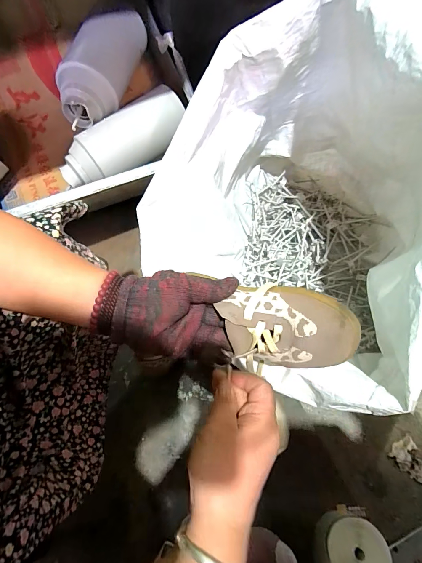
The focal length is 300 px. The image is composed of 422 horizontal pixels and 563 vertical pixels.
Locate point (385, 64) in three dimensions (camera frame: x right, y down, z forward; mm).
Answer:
(304, -377, 515)

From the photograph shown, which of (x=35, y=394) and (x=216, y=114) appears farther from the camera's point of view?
(x=216, y=114)

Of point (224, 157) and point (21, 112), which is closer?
point (224, 157)

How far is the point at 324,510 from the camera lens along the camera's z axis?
55.9 centimetres

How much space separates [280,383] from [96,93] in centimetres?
78.8

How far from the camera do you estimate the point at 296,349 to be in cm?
32.8

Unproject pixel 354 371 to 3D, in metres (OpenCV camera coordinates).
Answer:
(0.199, 0.125, 0.409)

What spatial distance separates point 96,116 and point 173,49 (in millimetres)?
261

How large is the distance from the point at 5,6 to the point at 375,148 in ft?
3.621

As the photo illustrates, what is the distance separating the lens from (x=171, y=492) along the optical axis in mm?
620

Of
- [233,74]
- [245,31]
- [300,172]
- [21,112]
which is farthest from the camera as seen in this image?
[300,172]

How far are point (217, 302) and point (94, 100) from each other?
27.26 inches

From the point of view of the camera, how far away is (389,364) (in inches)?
27.30

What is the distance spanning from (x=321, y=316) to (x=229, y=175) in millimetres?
631

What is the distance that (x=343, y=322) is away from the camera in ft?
1.010

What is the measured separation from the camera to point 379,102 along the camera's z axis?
610 millimetres

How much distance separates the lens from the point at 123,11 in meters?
0.779

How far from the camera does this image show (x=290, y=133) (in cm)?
94.6

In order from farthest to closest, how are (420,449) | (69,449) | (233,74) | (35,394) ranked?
(420,449), (233,74), (69,449), (35,394)

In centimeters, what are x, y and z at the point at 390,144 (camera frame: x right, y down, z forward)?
(41.4, -31.6, 68.3)

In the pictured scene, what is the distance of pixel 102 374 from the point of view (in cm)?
55.0

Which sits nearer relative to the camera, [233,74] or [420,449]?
[233,74]

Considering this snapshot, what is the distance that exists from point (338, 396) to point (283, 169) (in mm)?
906
